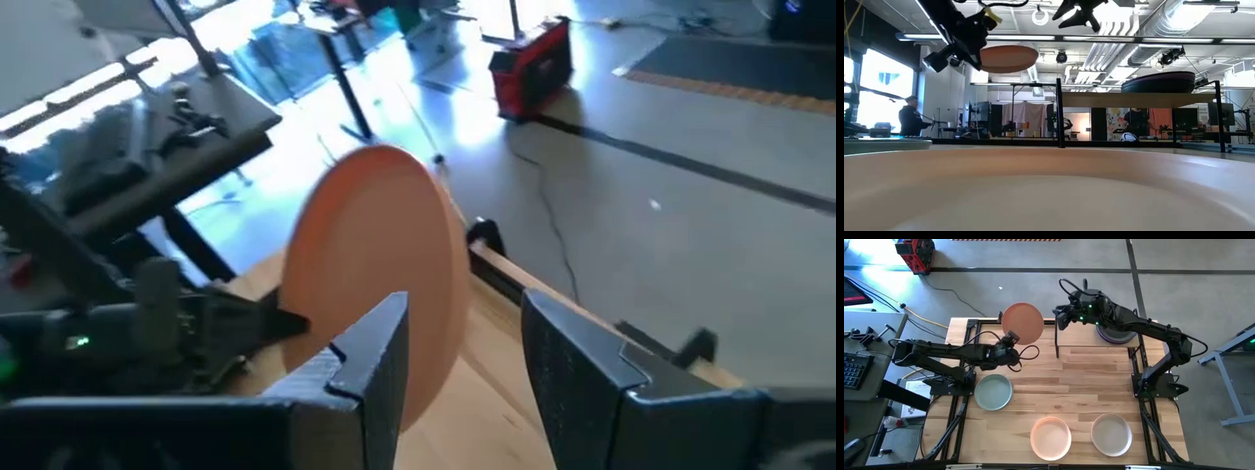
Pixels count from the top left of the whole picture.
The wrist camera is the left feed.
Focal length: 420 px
> Give the straight-line distance between the plate located at <379, 273> and the tool tip. Reply in plain English.
The Euclidean distance from the gripper fingertips to the plate located at <379, 273> is 19.0 cm.
